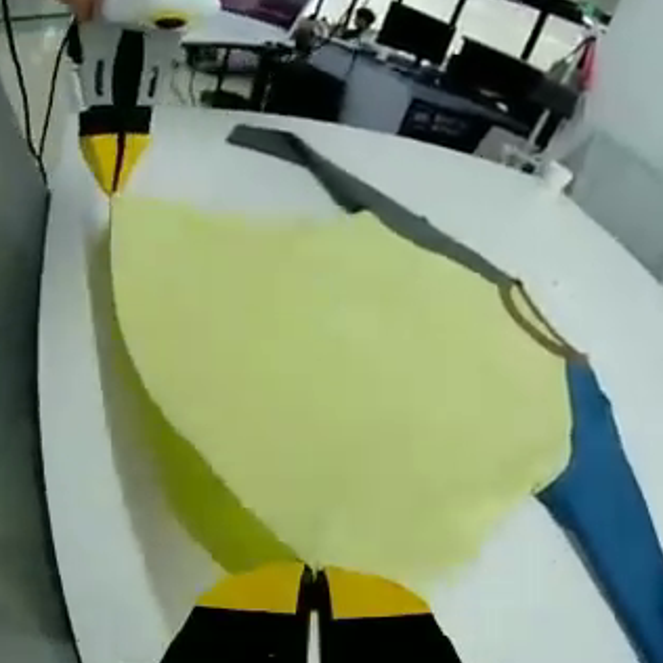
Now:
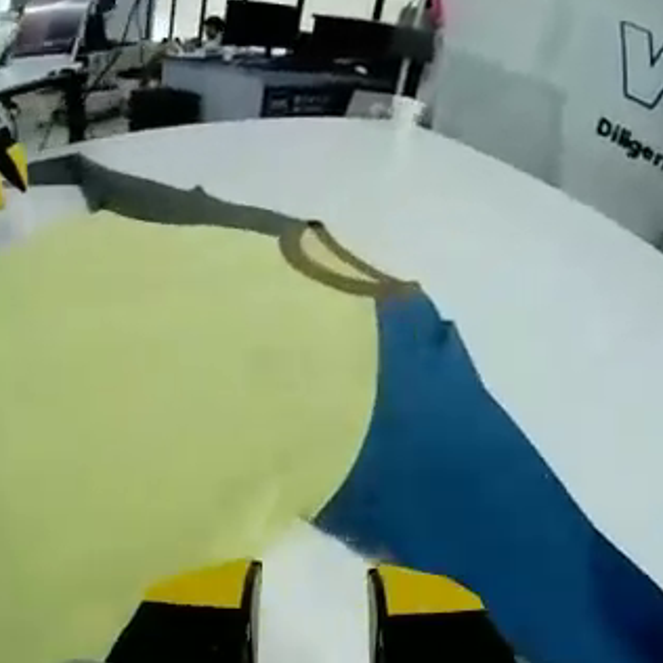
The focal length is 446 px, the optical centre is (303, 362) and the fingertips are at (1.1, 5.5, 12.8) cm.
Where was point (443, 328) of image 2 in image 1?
[603, 402]
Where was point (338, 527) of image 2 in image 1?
[549, 513]
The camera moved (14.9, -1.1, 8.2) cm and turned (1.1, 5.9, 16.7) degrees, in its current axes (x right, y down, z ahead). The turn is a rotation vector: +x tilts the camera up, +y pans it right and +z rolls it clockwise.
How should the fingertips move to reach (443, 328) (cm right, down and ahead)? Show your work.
In image 1: (603, 402)
Lens distortion: too large to triangulate
Estimated depth ≈ 31.0 cm
Right of the camera ≈ 10.1 cm
Down from the camera ≈ -2.4 cm
Offset = (right, down, depth) − fingertips = (10.1, -2.4, 31.0) − (1.1, 5.5, 12.8) = (9.0, -7.9, 18.2) cm
Is that point where the fingertips would close? no
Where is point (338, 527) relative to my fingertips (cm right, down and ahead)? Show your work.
In image 1: (549, 513)
Lens distortion: too large to triangulate
Estimated depth ≈ 19.1 cm
Right of the camera ≈ 1.6 cm
Down from the camera ≈ 7.5 cm
Offset = (right, down, depth) − fingertips = (1.6, 7.5, 19.1) − (1.1, 5.5, 12.8) = (0.5, 2.0, 6.3) cm
Is that point where the fingertips would close? no
